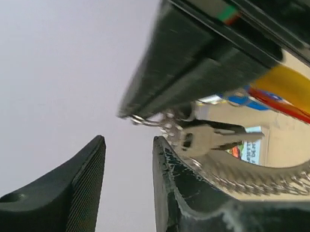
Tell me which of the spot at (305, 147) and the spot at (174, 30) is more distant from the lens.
spot at (305, 147)
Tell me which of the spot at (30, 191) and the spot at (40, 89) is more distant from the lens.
spot at (40, 89)
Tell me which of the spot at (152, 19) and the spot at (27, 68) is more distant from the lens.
spot at (152, 19)
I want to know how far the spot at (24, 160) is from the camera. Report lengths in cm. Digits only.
62.5
